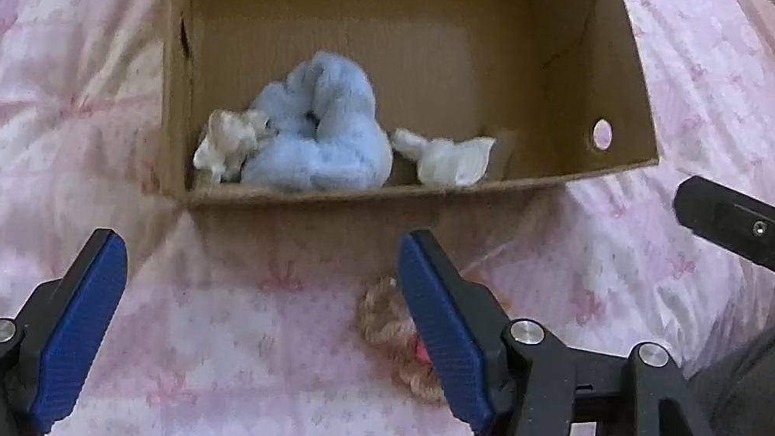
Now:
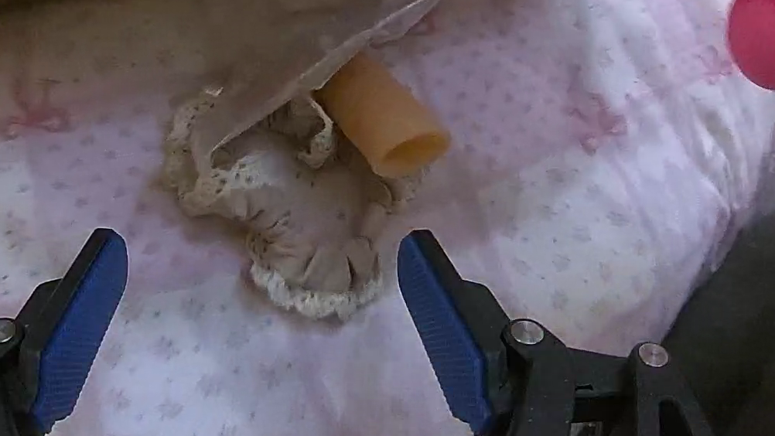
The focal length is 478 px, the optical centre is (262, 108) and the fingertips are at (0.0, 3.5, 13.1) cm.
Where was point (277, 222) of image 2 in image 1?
[419, 351]
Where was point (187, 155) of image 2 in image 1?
[376, 314]
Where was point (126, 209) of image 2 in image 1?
[333, 339]
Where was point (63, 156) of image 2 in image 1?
[299, 306]
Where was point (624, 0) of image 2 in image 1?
[618, 229]
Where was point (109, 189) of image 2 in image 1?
[324, 328]
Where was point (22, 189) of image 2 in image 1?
[273, 322]
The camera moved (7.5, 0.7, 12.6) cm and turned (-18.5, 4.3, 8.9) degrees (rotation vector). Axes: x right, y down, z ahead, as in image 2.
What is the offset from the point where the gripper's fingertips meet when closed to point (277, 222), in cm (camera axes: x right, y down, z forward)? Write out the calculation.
Same point in image 1: (419, 351)
Lens distortion: too large to triangulate
Depth ≈ 13.4 cm
Right of the camera = (x − centre x) × depth / focal length = (277 − 262) × 13.4 / 478 = 0.4 cm
Down from the camera = (y − centre y) × depth / focal length = (222 − 108) × 13.4 / 478 = 3.2 cm
From the fingertips = (right, down, depth) − fingertips = (0.4, 3.2, 13.4) − (0.0, 3.5, 13.1) = (0.4, -0.3, 0.3) cm
Is that point where the fingertips would close? yes
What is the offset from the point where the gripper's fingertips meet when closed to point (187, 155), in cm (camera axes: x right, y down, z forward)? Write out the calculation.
Same point in image 1: (376, 314)
Lens distortion: too large to triangulate
Depth ≈ 13.8 cm
Right of the camera = (x − centre x) × depth / focal length = (187 − 262) × 13.8 / 478 = -2.2 cm
Down from the camera = (y − centre y) × depth / focal length = (155 − 108) × 13.8 / 478 = 1.4 cm
From the fingertips = (right, down, depth) − fingertips = (-2.2, 1.4, 13.8) − (0.0, 3.5, 13.1) = (-2.2, -2.1, 0.7) cm
Is that point where the fingertips would close? maybe
